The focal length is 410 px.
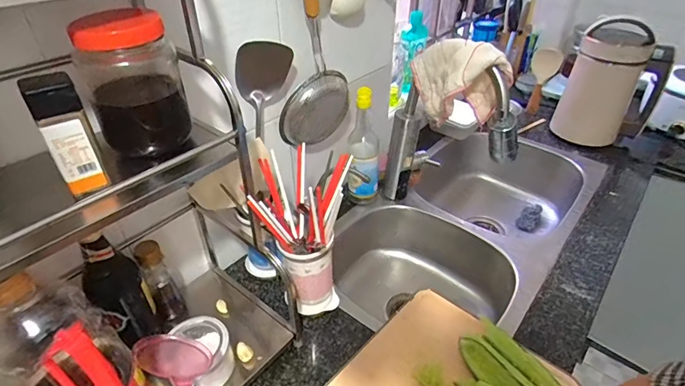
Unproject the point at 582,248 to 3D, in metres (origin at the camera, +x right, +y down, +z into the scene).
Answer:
(0.491, 0.114, 0.836)

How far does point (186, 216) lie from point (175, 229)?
0.093ft

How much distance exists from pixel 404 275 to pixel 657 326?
3.179 feet

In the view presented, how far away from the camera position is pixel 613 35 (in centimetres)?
107.4

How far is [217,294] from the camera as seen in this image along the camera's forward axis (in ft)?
2.467

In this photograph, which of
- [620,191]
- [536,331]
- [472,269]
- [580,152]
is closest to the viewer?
[536,331]

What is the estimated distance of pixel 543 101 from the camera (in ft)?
4.354

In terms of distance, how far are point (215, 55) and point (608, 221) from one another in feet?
2.907

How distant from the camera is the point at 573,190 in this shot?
110.8 cm

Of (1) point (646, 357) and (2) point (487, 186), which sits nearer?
(2) point (487, 186)

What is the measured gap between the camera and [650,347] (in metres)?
1.353

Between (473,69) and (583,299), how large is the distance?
17.85 inches

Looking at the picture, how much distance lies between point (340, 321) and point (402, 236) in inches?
12.77

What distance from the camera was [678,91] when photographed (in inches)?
47.25

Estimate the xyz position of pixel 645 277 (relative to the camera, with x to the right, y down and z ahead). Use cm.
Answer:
(94.9, 26.4, 128.2)

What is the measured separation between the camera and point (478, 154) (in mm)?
1197

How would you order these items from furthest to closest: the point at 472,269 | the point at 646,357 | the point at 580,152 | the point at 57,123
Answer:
the point at 646,357, the point at 580,152, the point at 472,269, the point at 57,123

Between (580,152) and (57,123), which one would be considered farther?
(580,152)

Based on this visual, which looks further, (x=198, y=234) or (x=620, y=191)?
(x=620, y=191)

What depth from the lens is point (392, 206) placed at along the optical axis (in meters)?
0.937

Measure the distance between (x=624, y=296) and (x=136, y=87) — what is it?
152.7 cm

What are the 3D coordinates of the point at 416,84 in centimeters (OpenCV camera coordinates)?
(14.3, -20.8, 78.5)

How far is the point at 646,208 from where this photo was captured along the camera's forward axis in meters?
1.154
